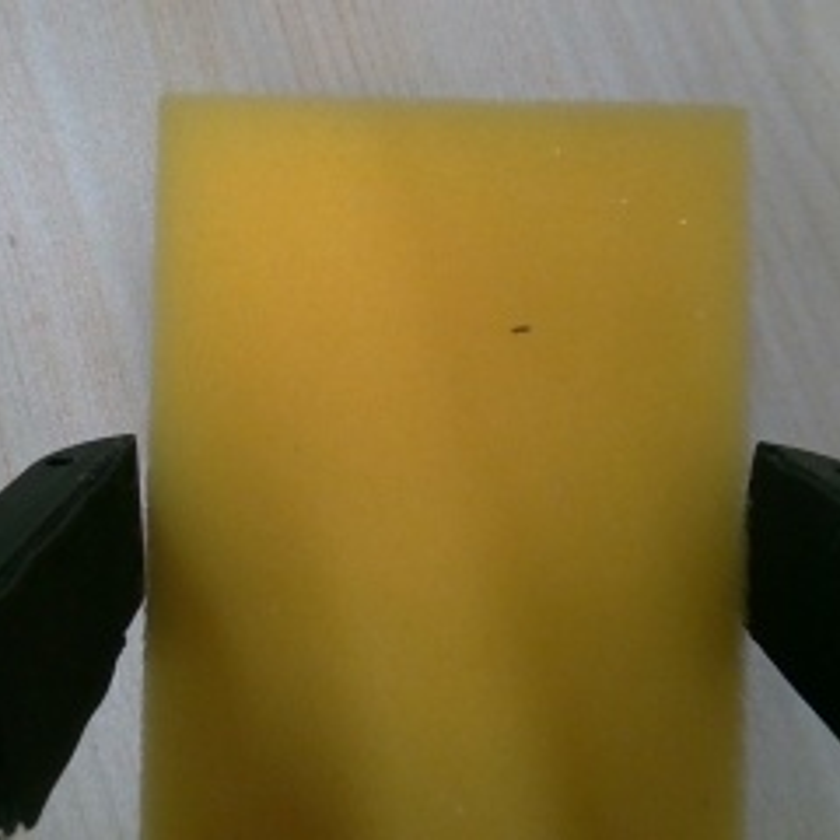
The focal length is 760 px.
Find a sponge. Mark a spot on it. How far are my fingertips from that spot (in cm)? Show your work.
Where the fingertips would meet: pixel (422, 478), depth: about 11.2 cm
Sponge: pixel (446, 435), depth: about 7.5 cm
Forward = object depth - fingertip depth = 7.5 - 11.2 = -3.7 cm
Right of the fingertips: about -0.1 cm
Down from the fingertips: about -0.7 cm
Straight-line distance = sqrt(forward^2 + right^2 + down^2) = sqrt((-3.7)^2 + (-0.1)^2 + (-0.7)^2) = 3.8 cm
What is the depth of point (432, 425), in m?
0.075
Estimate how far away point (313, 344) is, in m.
0.075
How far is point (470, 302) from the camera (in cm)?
7.5
